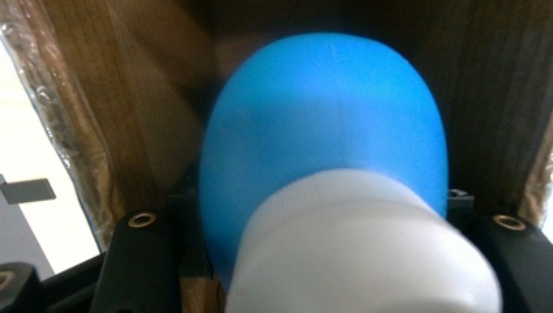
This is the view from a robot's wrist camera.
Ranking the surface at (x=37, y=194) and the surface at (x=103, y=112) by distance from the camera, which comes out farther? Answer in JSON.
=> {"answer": "surface at (x=37, y=194)"}
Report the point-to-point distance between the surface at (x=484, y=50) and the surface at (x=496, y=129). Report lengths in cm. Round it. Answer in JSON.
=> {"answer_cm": 2}
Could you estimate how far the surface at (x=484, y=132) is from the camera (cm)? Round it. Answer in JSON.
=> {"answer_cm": 7}
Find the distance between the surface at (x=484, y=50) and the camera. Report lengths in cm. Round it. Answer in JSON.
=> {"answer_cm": 7}
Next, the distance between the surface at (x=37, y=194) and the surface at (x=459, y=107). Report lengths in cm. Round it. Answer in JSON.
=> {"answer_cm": 34}
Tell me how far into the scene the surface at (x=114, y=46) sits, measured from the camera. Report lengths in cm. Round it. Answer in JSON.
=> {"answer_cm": 6}
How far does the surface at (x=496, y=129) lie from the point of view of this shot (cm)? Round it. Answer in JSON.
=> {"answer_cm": 7}
